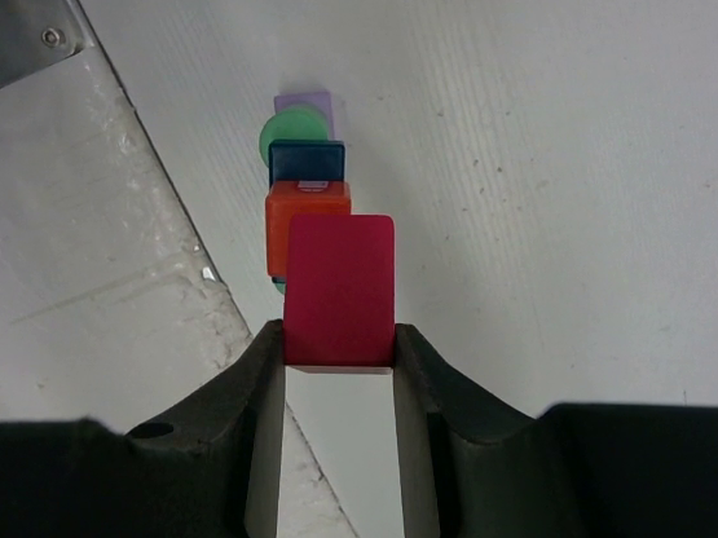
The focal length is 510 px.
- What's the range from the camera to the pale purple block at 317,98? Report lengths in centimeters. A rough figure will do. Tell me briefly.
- It's about 27 cm away.
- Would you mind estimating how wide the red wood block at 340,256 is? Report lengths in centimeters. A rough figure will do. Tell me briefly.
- Something like 3 cm.
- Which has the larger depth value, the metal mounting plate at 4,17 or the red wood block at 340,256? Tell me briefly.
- The metal mounting plate is deeper.
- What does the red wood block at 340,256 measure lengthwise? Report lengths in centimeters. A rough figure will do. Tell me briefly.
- It's about 4 cm long.
